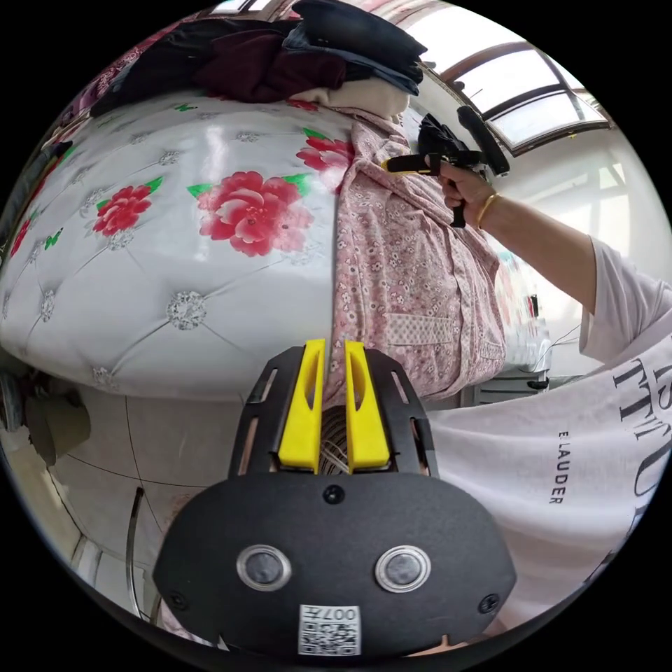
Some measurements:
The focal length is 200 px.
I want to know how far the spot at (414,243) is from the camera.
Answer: ~34 cm
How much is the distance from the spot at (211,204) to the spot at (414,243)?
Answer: ~34 cm
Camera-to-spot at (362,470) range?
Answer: ~6 cm
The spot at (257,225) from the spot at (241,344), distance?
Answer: ~15 cm
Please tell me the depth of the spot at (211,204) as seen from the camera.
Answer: ~18 cm
